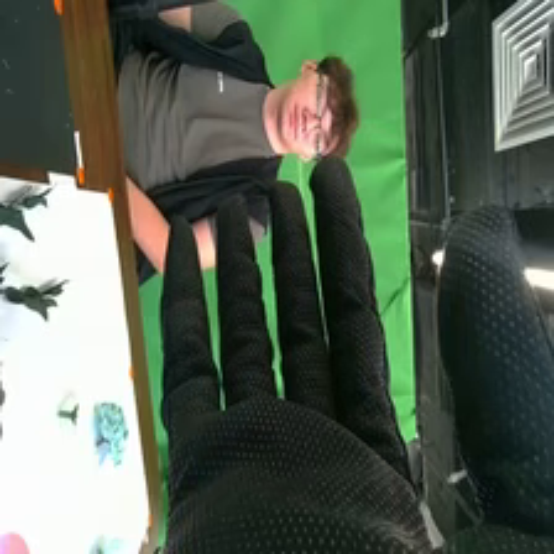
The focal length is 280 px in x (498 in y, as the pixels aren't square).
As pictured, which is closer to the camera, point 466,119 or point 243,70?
point 243,70

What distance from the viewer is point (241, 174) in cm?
87.4

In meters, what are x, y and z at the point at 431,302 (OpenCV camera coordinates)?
(1.465, 0.150, 2.681)

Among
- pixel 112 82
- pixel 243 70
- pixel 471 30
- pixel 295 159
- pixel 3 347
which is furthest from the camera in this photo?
pixel 471 30

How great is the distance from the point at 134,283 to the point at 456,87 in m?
2.604

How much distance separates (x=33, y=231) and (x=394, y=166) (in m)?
1.482

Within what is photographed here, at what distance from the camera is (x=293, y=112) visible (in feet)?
2.742

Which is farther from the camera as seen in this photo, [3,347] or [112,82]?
[112,82]

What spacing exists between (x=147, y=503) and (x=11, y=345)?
0.265 meters

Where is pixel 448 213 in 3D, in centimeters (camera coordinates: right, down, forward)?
(150.3, -30.6, 246.5)

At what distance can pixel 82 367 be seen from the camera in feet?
1.028

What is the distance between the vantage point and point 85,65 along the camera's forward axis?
1.197 feet

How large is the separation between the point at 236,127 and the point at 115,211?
51.1 cm

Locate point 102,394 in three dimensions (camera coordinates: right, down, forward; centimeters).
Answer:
(-22.0, 8.3, 34.5)

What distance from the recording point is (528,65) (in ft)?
5.381

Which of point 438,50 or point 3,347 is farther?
point 438,50

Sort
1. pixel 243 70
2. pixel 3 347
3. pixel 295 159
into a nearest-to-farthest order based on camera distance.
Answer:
pixel 3 347, pixel 243 70, pixel 295 159

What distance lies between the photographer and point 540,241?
1.759 meters

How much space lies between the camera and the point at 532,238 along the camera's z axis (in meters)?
1.798

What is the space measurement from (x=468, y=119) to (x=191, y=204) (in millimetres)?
2266

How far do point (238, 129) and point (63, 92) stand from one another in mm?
579

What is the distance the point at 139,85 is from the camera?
78.0 cm

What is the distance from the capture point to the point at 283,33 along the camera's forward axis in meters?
1.349
